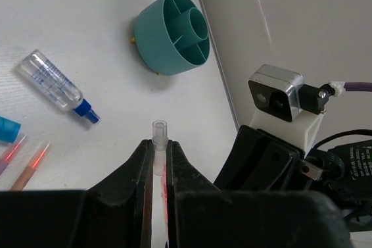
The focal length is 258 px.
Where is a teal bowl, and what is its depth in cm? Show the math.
Position in the image: (154, 41)
Endpoints: (152, 4), (192, 69)
Apparent size = sqrt((192 - 152)^2 + (69 - 4)^2) = 76 px
True size: about 13.8 cm
Depth = focal length * true size / apparent size = 258 * 13.8 / 76 = 46.8 cm
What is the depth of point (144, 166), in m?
0.100
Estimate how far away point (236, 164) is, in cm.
22.5
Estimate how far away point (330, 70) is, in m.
0.652
